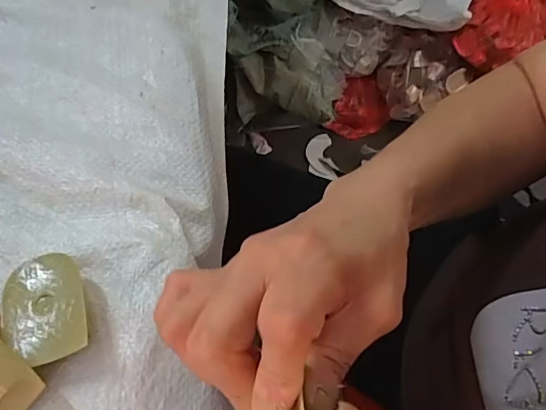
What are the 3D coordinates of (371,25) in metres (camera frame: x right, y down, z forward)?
(0.215, -0.393, 1.074)

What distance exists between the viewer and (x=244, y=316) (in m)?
0.179

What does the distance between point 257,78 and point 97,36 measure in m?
0.651

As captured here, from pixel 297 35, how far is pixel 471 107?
0.732 m

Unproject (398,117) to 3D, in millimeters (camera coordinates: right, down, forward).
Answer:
(289, -202, 1136)

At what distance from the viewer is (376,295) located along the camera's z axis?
195mm

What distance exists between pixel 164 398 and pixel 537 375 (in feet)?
0.605

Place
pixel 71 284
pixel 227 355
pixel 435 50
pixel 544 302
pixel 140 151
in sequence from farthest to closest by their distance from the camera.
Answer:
pixel 435 50 → pixel 140 151 → pixel 544 302 → pixel 71 284 → pixel 227 355

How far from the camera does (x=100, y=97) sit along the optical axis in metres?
0.319

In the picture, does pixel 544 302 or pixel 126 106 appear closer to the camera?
pixel 544 302

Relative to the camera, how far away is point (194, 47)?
14.60 inches

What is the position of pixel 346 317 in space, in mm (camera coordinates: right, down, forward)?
(29, 45, 194)

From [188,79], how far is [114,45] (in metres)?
0.057

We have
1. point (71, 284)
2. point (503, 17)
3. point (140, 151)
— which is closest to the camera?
point (71, 284)

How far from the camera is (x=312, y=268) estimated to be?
170 mm

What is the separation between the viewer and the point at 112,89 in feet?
1.060

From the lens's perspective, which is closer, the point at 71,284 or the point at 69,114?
the point at 71,284

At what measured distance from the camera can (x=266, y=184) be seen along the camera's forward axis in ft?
1.719

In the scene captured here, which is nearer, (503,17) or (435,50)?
(503,17)

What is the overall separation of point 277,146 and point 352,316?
985 mm

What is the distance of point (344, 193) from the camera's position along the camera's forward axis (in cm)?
23.3

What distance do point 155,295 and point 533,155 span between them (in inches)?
9.61

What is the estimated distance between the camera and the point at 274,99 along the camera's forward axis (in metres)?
0.994
